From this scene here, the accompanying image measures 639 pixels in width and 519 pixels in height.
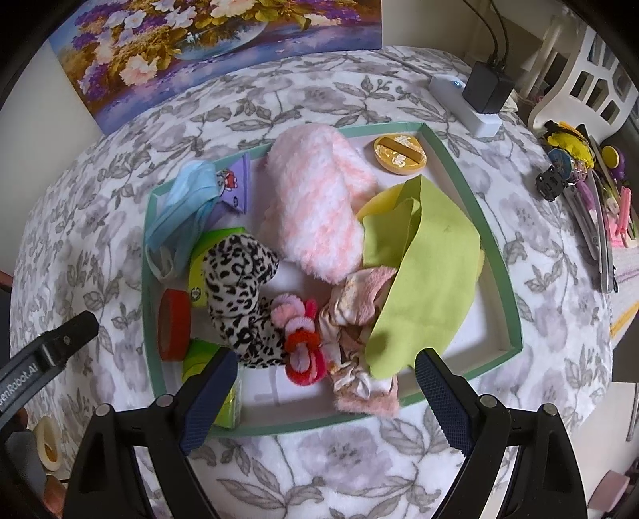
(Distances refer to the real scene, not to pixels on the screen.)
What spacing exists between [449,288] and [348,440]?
13.5 cm

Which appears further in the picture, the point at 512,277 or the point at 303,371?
the point at 512,277

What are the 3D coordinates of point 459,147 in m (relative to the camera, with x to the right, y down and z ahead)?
(0.160, -0.158, 0.227)

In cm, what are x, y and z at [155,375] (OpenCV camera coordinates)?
(-14.0, 7.8, 15.9)

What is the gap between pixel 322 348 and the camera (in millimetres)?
154

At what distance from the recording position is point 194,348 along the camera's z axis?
0.16 meters

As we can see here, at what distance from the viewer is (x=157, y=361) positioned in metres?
0.17

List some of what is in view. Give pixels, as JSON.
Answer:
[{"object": "painting", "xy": [192, 48]}, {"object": "tray", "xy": [495, 240]}]

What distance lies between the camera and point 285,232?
13.1cm

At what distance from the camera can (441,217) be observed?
0.13 meters

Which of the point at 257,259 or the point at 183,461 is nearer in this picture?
the point at 183,461

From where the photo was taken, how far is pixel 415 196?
0.480 feet

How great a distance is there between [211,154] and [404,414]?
33.0 centimetres

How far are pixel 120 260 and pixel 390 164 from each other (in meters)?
0.31

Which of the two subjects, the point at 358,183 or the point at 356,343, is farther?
the point at 358,183

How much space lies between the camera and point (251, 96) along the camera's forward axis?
26.7 cm

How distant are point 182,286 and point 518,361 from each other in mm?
320

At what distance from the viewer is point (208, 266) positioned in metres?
0.12
